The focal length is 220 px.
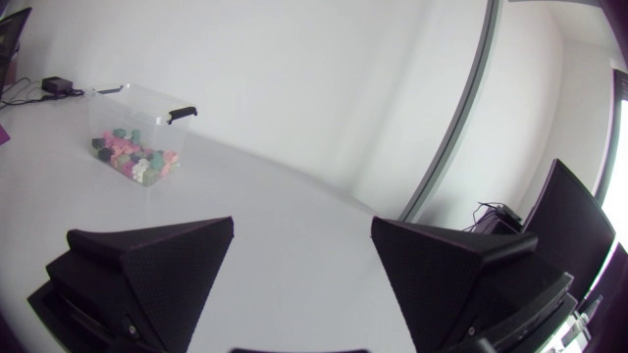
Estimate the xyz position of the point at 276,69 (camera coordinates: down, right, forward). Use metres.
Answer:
(-0.344, -0.103, 0.744)

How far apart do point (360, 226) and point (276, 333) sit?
45.1cm

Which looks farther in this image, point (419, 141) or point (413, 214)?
point (419, 141)

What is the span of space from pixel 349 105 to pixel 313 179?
1.033ft

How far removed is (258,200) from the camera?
1.884 ft

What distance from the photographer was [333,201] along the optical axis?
2.434 feet

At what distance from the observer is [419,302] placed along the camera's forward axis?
65 mm

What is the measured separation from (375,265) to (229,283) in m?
0.356

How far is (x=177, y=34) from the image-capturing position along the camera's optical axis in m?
0.650

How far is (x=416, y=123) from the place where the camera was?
851 mm

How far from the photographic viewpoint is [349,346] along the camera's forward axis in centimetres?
26.6

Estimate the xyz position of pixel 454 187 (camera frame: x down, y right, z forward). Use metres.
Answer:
(0.120, 0.798, 0.996)

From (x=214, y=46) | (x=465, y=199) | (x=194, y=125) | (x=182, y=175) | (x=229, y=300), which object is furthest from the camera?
(x=465, y=199)

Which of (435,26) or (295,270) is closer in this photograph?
(295,270)

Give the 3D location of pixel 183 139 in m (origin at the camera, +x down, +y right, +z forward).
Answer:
(-0.064, -0.304, 0.496)

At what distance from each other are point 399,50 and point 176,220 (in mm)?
911

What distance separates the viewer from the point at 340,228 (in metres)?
0.600

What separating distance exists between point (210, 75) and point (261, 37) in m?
0.234

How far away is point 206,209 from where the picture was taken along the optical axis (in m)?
0.452

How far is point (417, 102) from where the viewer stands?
0.818m

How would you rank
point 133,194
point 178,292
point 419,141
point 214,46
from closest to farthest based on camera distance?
1. point 178,292
2. point 133,194
3. point 214,46
4. point 419,141

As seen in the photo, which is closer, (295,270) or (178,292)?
(178,292)

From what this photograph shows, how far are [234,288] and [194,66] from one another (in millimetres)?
763
